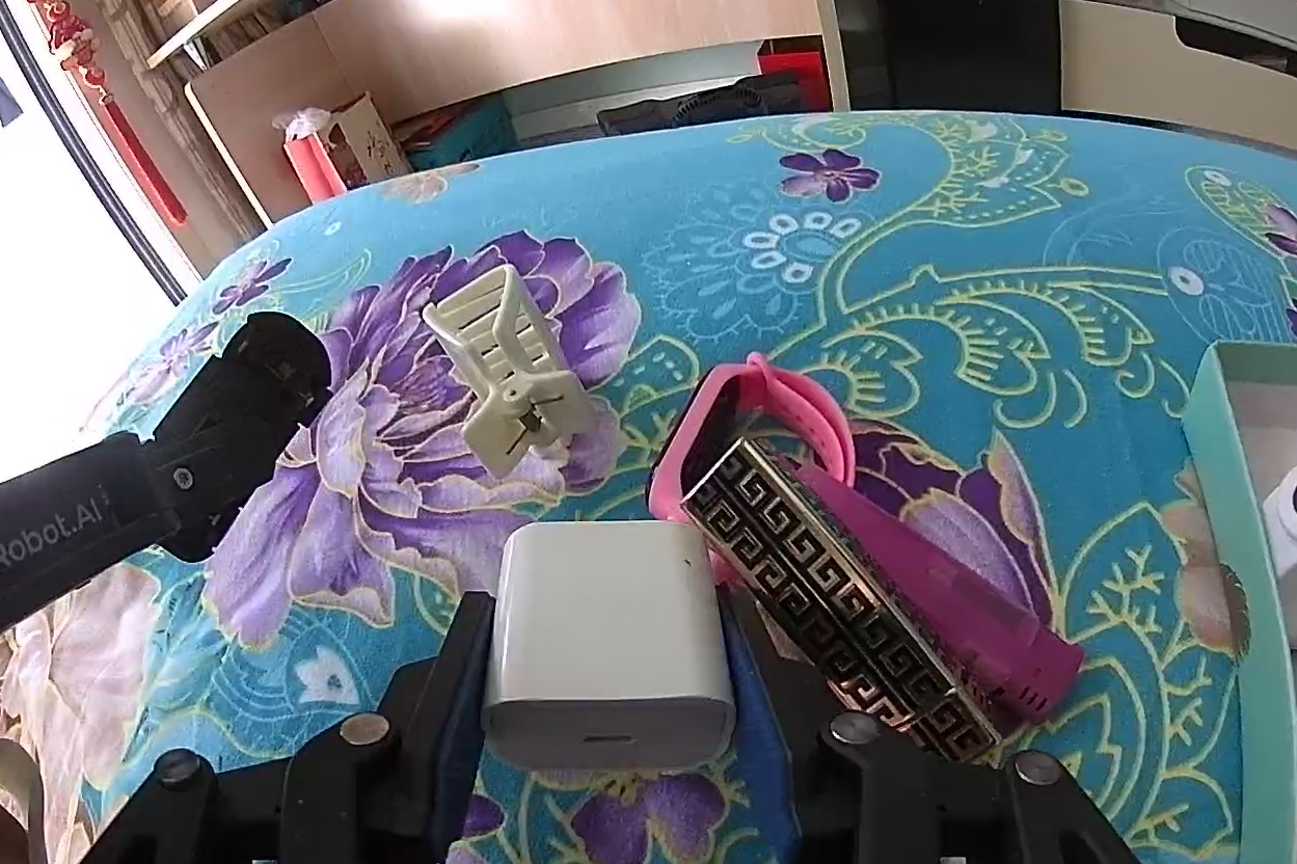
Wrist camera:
Input: If the picture were mirrored top-to-bottom, would the gold-patterned harmonica then sit nearer the top edge than the pink watch?
Output: yes
Input: Of the gold-patterned harmonica and the white charger block at pixel (610,639), how many sit further right in the photo than the white charger block at pixel (610,639): one or none?
Output: one
Input: Should a planner that only sees the right half of the picture be able to grasp the magenta case at pixel (957,593)?
Output: yes
Input: Because of the magenta case at pixel (957,593), which side of the frame is the risky lane, right or left?
Output: right
Input: Sweeping your eyes left to right across the picture, which one do you see second, the gold-patterned harmonica or the white charger block at pixel (610,639)?
Output: the gold-patterned harmonica
Input: If a sensor reports each object's distance from the lens in meters, which reading would be lower, the gold-patterned harmonica or the pink watch?
Output: the gold-patterned harmonica
